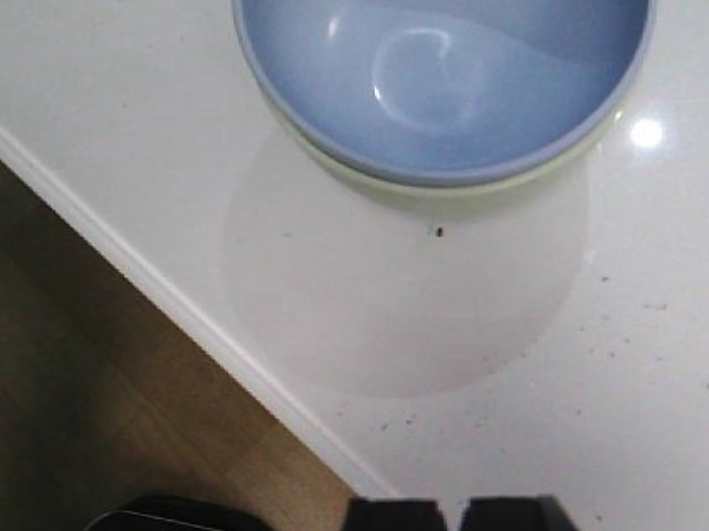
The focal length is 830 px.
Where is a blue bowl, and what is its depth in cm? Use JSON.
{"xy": [461, 71], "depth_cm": 33.0}
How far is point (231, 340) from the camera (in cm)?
31.4
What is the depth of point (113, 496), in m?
1.05
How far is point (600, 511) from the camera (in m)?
0.29
